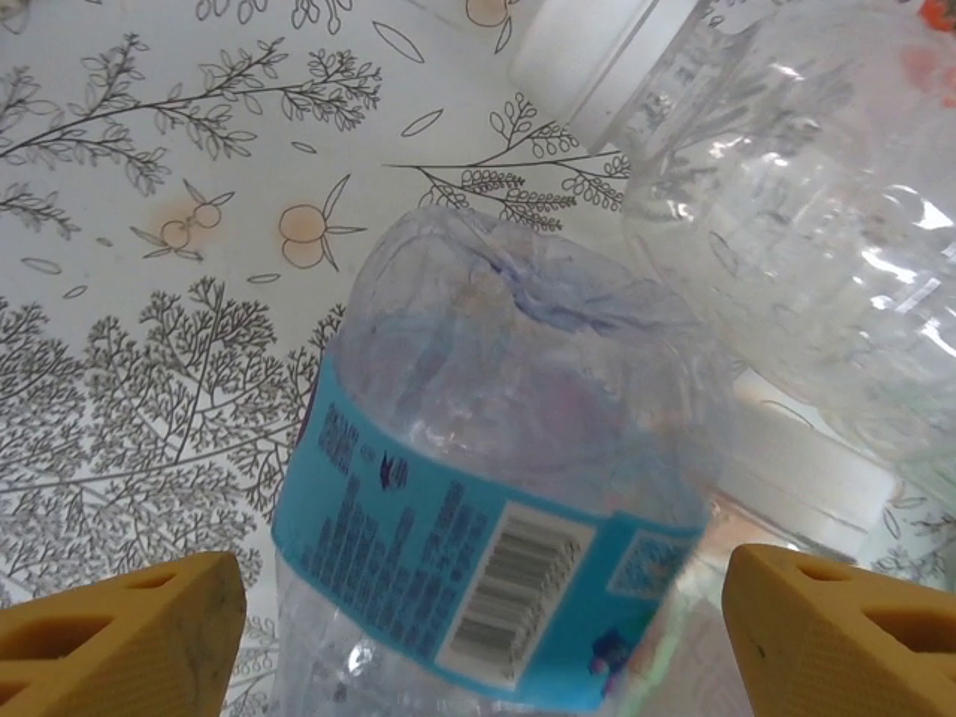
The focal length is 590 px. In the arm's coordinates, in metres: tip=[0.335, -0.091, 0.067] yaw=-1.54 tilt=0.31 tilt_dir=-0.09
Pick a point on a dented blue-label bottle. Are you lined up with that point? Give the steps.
Dented blue-label bottle: at (495, 508)
Where the gripper would land: (483, 577)
Gap right in the image: about 0.001 m
Gap up in the image: about 0.016 m
Image right, in the arm's axes = (cos(yaw), sin(yaw)) = (cos(-1.54), sin(-1.54)) = (0.031, -1.000)
Image up, in the arm's axes = (-sin(yaw), cos(yaw)) = (1.000, 0.031)
Move = gap right * image right + gap up * image up = 0.001 * (0.031, -1.000) + 0.016 * (1.000, 0.031) = (0.016, -0.001) m
Goal = tip + move = (0.335, -0.091) + (0.016, -0.001) = (0.351, -0.092) m
Distance to move = sqrt(0.016^2 + (-0.001)^2) = 0.016 m
Lined up (within 0.02 m)? 0.016 < 0.02, so yes
